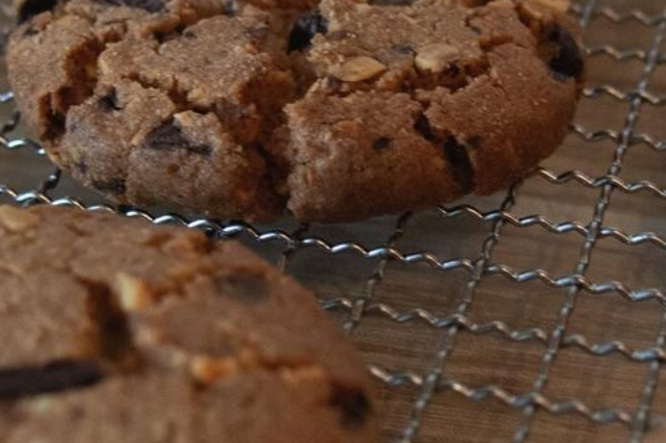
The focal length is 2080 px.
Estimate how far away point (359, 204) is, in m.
0.248
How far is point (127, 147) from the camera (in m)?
0.249
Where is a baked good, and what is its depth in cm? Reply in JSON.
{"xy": [292, 65], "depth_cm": 25.8}
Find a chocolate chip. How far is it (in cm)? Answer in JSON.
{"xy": [35, 379], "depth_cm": 21.4}
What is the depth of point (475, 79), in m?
0.255
